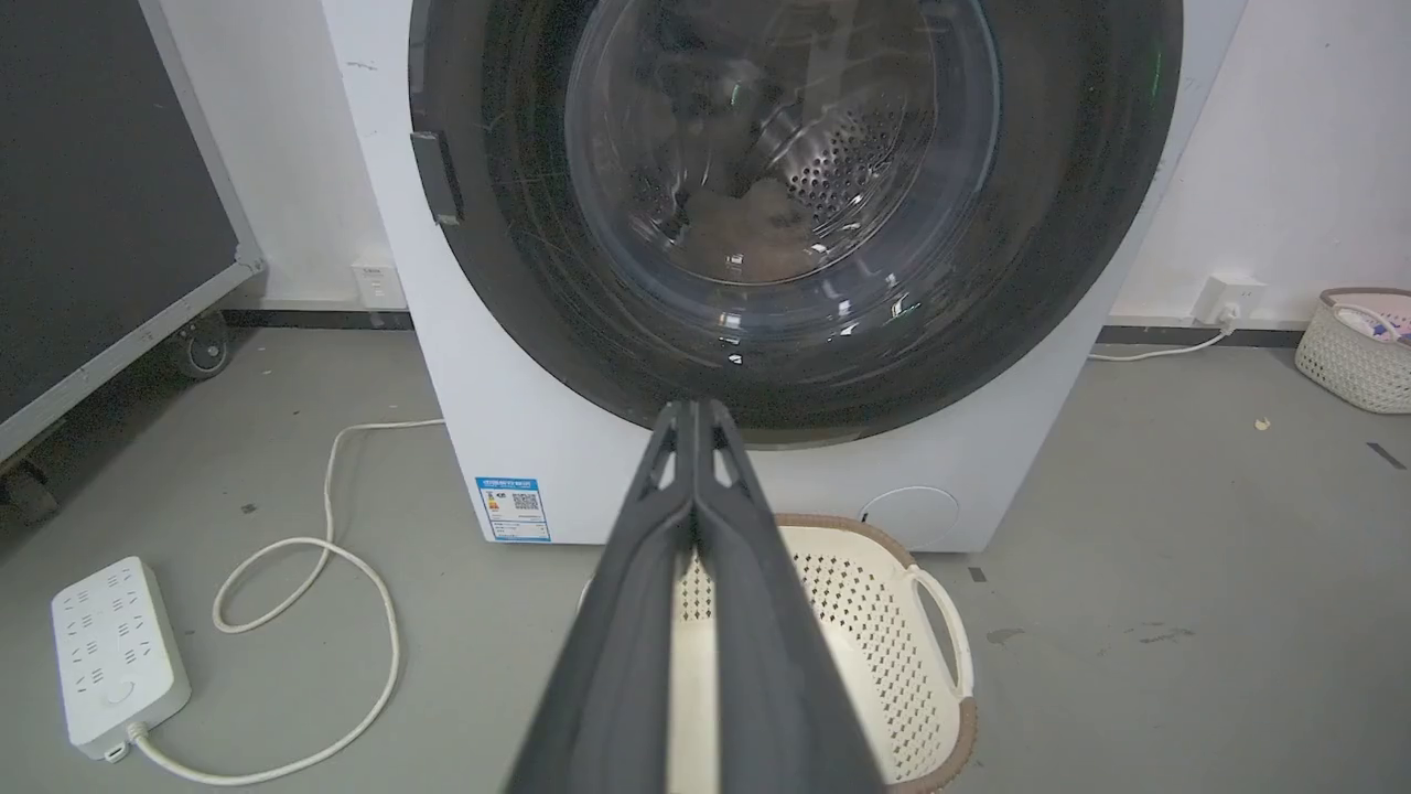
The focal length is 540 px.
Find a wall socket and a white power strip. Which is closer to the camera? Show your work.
Wall socket: at (1227, 290), depth ≈ 96.0 cm
White power strip: at (125, 685), depth ≈ 49.1 cm
Compare the depths: 49.1 < 96.0
Closer: white power strip
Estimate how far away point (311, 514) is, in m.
0.701
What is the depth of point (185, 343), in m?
0.883
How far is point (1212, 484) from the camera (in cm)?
78.7
